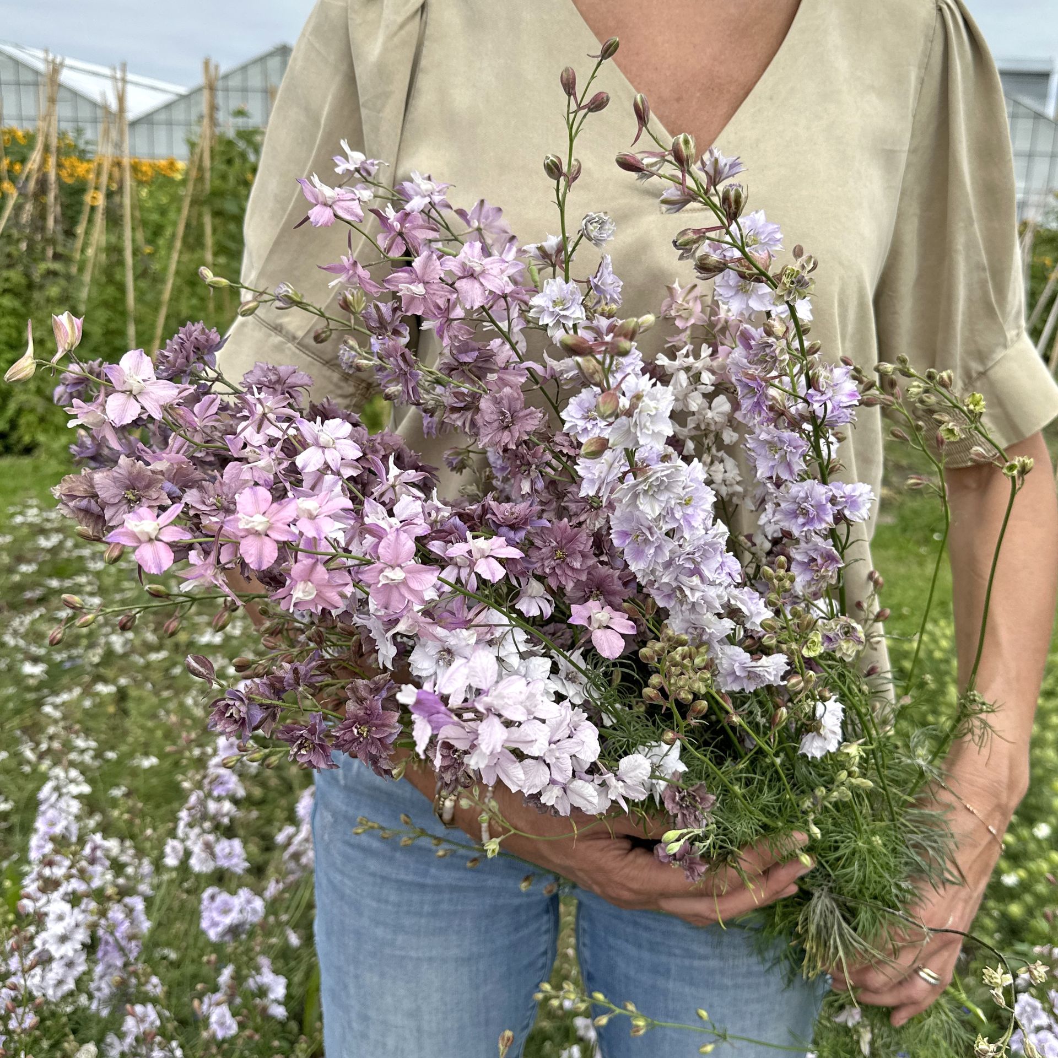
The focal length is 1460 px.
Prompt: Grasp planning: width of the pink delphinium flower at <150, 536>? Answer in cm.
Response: 4 centimeters.

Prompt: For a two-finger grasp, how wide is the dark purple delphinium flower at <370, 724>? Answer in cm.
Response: 3 centimeters.

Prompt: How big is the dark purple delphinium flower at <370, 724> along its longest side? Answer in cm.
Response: 5 centimeters.

